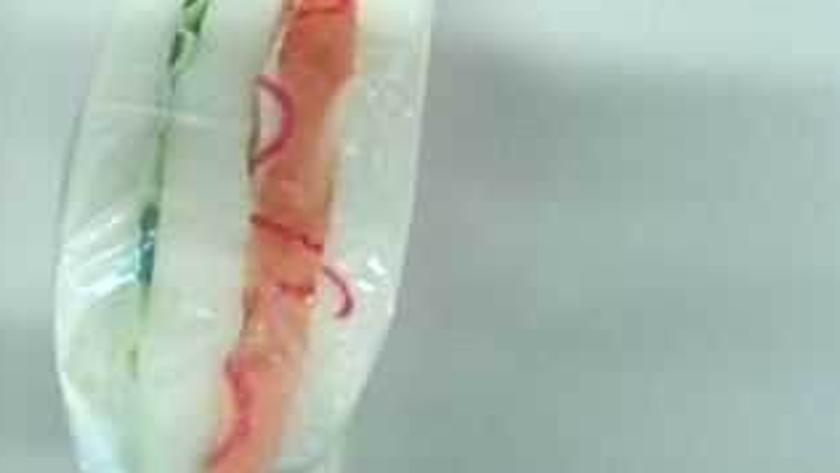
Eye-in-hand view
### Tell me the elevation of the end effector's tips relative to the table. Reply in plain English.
I'd estimate 10.1 centimetres.

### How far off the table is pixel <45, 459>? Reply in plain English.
Its height is 0.0 centimetres.

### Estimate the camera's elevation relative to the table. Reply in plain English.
It's 24.6 centimetres up.

